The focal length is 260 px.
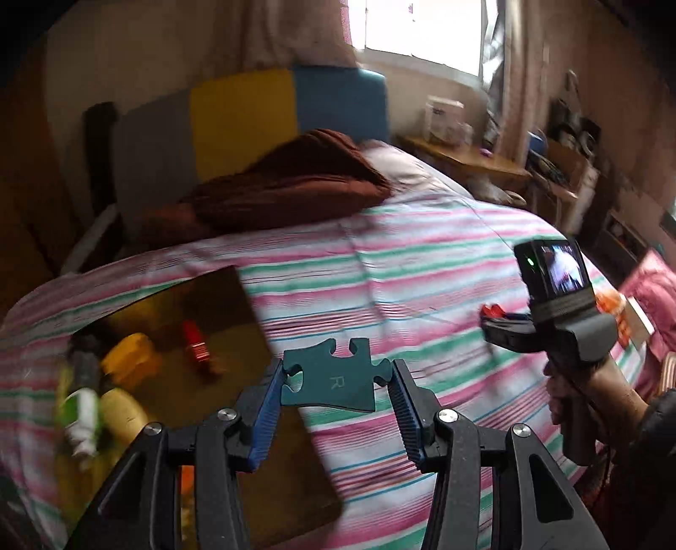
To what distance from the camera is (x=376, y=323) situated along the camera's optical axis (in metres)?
0.302

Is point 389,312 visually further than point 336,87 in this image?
No

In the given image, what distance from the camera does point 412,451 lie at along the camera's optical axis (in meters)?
0.069

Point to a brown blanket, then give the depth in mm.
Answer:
(287, 186), 438 mm

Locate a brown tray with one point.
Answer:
[220, 339]

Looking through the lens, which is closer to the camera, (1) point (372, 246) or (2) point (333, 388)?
(2) point (333, 388)

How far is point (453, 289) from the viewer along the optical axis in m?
0.351

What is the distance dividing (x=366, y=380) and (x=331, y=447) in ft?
0.430

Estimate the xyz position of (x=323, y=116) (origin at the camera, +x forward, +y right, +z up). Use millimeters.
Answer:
(774, -43, 644)

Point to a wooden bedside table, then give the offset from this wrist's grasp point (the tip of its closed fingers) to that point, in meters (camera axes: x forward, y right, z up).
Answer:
[465,159], offset (0.715, 0.521, 0.582)

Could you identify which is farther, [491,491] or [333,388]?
[491,491]

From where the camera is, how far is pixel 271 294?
0.327 metres

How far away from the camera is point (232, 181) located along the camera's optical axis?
557 millimetres

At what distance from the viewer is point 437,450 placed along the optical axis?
6.3 centimetres

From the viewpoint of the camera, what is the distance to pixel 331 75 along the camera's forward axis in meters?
0.700

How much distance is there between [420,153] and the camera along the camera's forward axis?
38.77 inches

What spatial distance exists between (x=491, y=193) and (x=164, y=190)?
52.26 inches

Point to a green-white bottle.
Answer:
[83,413]

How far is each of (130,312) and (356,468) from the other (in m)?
0.304

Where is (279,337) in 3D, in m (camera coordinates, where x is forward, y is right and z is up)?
(0.281, -0.062, -0.047)

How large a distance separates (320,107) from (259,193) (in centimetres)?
59.4

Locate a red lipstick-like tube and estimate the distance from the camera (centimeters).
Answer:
(195,345), 24.5 centimeters
